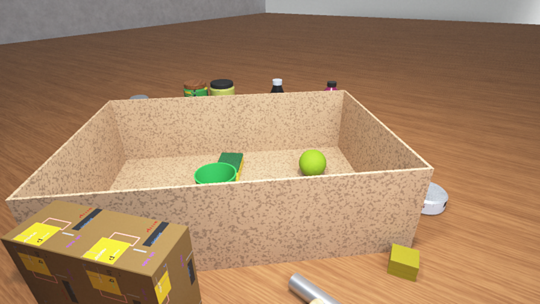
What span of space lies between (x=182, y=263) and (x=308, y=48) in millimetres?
2209

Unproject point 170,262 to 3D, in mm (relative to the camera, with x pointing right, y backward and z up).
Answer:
(-91, -277, -101)

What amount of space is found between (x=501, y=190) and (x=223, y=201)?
2.123ft

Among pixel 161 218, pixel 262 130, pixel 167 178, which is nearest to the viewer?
pixel 161 218

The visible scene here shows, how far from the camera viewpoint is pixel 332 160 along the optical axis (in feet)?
2.66

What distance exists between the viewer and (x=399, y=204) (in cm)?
48.4

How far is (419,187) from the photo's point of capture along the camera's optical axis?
0.47 metres

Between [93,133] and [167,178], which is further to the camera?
[167,178]

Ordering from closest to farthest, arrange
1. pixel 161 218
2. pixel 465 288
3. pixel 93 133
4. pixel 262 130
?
pixel 161 218 → pixel 465 288 → pixel 93 133 → pixel 262 130

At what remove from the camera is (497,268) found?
50.4 cm

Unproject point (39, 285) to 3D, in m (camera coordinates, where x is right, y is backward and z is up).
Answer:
(-0.239, -0.313, -0.138)

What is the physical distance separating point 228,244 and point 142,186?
1.098 feet

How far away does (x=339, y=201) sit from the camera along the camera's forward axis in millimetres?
466

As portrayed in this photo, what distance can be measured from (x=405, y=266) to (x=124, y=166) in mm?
686

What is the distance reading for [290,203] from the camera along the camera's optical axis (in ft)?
1.50

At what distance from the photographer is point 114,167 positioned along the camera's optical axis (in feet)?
2.43

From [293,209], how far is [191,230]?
0.518 feet

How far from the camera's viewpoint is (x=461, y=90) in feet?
4.45

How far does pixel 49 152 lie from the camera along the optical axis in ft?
2.85

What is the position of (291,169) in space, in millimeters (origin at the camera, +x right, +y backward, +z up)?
(55, -775, -44)

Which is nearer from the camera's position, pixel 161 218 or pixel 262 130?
pixel 161 218

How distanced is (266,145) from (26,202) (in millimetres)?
556
